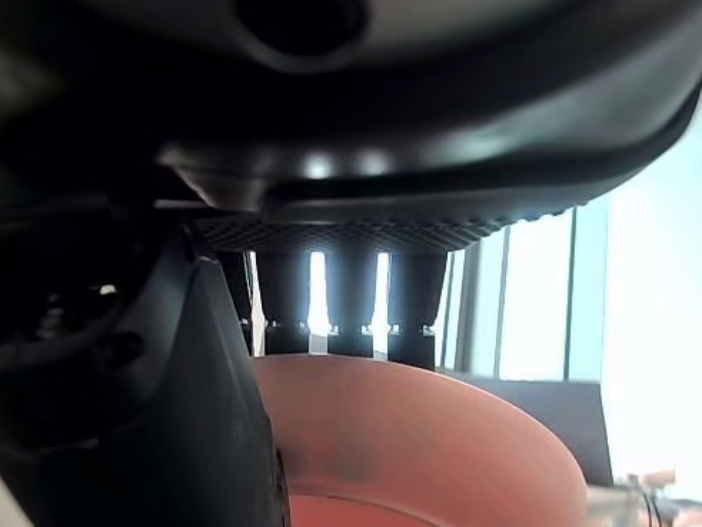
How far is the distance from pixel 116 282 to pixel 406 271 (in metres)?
0.081

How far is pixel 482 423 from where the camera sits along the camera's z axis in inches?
4.61

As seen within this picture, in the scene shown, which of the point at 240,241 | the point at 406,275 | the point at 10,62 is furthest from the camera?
the point at 406,275

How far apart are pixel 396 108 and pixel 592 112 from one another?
23 millimetres

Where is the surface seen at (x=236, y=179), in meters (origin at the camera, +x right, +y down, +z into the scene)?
(-0.015, -0.011, 0.057)

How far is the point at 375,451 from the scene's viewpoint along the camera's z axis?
107 mm

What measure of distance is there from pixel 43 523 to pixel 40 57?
5.4cm

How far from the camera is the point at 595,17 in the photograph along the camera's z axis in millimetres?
48

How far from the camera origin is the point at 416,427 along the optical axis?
0.366 ft

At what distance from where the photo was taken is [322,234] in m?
0.085

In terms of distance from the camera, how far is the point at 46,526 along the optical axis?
0.049m

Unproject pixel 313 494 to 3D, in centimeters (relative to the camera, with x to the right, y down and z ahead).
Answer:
(-0.9, 5.7, 10.1)

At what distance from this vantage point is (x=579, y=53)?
5.0cm

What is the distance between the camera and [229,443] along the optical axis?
0.064 metres

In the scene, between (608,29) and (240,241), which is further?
(240,241)

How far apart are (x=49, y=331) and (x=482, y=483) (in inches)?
4.35

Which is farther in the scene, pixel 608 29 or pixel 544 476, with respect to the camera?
pixel 544 476

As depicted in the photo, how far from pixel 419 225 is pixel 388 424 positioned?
5.7 centimetres

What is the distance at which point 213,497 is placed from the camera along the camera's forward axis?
62 millimetres

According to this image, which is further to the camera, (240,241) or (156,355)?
(240,241)

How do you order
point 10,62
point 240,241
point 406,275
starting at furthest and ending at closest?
point 406,275, point 240,241, point 10,62

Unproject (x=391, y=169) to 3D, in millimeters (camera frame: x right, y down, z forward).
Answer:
(5, -12, 57)

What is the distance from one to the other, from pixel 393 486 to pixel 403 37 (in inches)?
3.85
